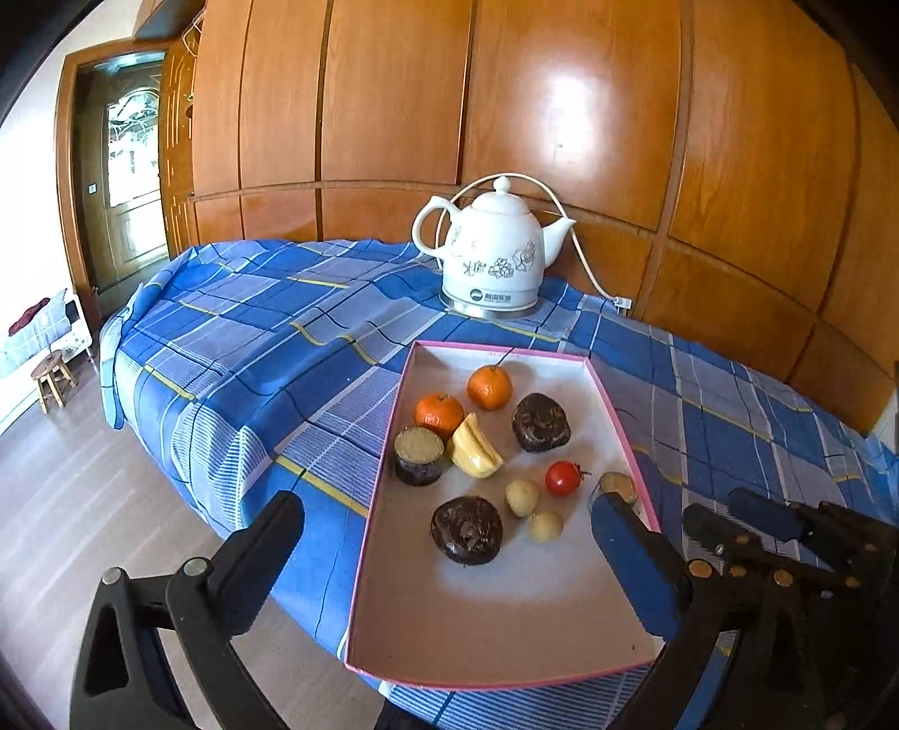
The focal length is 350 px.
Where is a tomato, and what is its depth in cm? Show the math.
Location: (563, 477)
Opposite edges: (550, 494), (574, 463)
Span in the image = √((574 − 550)² + (494 − 463)²) = 39 px
True span ≈ 2.8 cm
Depth = focal length × true span / span in the image = 350 × 2.8 / 39 = 25.1 cm
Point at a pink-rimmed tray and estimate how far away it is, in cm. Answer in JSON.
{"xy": [544, 614], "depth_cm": 17.0}
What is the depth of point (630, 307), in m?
0.56
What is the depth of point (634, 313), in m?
0.56
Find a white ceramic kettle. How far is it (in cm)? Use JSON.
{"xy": [494, 254], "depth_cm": 42.2}
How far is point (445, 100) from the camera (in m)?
0.49
